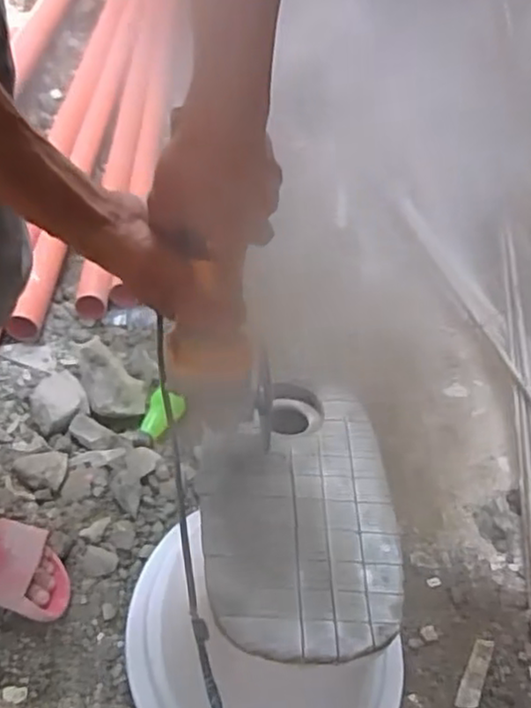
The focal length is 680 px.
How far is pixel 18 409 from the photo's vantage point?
1.05m

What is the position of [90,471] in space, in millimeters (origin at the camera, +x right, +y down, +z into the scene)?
(-261, 176, 981)

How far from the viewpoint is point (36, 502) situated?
929 mm

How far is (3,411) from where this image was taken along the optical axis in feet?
3.42

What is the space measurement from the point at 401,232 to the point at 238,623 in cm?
124.3

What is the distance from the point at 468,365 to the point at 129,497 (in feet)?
2.17

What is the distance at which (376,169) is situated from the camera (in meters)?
1.77

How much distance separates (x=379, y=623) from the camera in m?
0.53

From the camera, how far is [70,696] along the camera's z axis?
0.74 metres

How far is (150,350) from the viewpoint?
4.074 feet

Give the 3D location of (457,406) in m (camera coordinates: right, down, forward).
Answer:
(0.329, 0.096, 1.199)

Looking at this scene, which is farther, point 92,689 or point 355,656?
point 92,689

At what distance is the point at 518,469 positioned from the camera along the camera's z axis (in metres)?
1.06

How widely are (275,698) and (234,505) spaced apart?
228 millimetres

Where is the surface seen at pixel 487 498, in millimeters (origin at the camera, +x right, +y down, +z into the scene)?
(345, 230, 1071)

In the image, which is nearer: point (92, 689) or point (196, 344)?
point (196, 344)

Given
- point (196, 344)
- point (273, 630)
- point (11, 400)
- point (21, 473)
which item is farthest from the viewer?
point (11, 400)

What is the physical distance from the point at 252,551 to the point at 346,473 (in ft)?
0.44

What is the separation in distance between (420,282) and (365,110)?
0.57 m

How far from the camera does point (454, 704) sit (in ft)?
2.67

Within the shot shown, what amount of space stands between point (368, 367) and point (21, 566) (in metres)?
0.77

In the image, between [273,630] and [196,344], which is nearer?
[273,630]

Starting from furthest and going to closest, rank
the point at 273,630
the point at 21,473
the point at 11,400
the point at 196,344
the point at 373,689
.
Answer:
the point at 11,400 > the point at 21,473 > the point at 373,689 > the point at 196,344 > the point at 273,630
